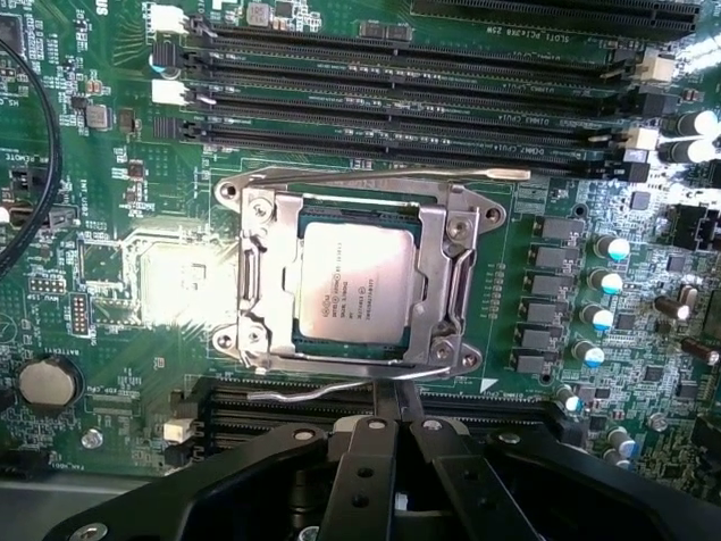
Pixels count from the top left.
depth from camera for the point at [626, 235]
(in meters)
0.163 m

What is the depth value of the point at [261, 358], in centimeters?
16.5 cm

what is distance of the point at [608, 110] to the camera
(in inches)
5.7 in

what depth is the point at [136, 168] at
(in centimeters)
15.3 cm

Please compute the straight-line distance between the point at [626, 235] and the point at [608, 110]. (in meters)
0.046 m

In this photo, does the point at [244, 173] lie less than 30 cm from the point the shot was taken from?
Yes

